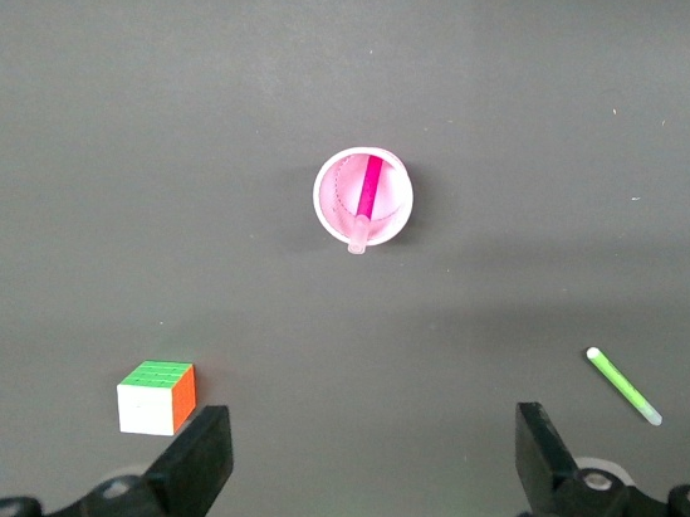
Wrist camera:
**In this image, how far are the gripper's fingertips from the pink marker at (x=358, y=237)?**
~301 millimetres

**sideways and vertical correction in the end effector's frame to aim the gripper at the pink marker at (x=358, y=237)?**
34 millimetres left; 50 millimetres up

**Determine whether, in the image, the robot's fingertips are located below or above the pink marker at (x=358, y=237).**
below

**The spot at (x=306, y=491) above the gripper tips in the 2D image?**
no

